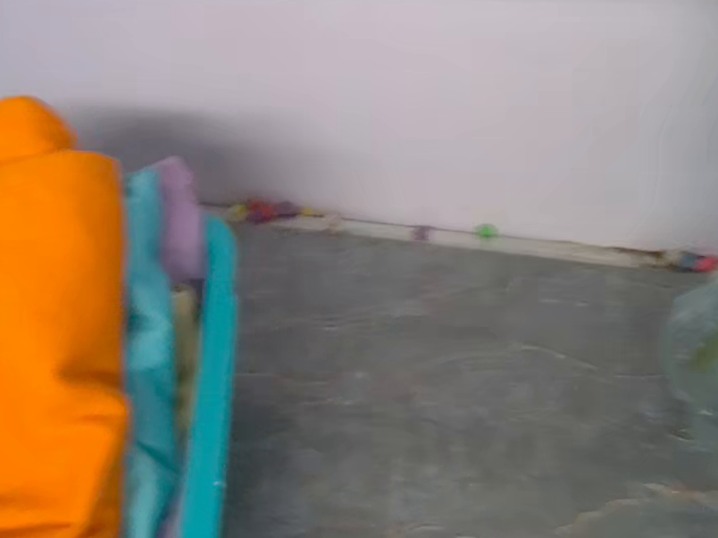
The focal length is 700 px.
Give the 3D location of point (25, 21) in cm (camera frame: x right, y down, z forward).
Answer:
(-22.7, -15.3, 48.7)

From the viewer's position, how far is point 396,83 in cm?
45.3

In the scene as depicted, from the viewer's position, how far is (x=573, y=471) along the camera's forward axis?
40.7 cm

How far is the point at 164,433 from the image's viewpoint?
12.23 inches

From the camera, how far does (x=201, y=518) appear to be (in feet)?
0.968

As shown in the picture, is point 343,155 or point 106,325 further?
point 343,155

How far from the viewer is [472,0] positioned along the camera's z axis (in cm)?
40.4

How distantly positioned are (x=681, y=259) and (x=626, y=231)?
0.045 metres

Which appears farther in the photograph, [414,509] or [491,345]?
[491,345]

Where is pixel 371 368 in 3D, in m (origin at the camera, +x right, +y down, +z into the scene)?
(0.007, 0.063, 0.462)

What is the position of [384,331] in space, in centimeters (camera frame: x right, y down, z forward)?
(1.6, 4.2, 48.0)

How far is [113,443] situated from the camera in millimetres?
278

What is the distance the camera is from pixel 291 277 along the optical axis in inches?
20.32

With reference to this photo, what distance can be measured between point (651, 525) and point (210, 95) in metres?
0.376

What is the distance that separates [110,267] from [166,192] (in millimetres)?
91

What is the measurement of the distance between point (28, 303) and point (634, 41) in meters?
0.326

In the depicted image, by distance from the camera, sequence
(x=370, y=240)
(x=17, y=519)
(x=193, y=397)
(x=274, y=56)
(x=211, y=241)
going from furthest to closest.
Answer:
(x=370, y=240)
(x=274, y=56)
(x=211, y=241)
(x=193, y=397)
(x=17, y=519)

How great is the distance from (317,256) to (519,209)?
0.148m

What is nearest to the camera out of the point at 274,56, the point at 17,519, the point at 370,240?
the point at 17,519

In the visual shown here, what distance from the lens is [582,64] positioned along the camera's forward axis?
0.412m

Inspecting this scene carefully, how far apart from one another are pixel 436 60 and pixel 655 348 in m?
0.221

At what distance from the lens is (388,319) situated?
487mm

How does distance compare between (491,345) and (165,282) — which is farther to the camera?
(491,345)
